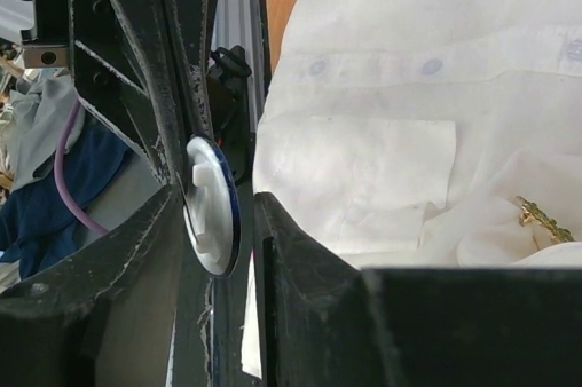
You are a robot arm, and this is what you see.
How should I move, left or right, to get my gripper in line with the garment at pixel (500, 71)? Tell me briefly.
I'm going with right.
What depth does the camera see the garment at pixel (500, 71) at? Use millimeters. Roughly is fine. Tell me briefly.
283 mm or so.
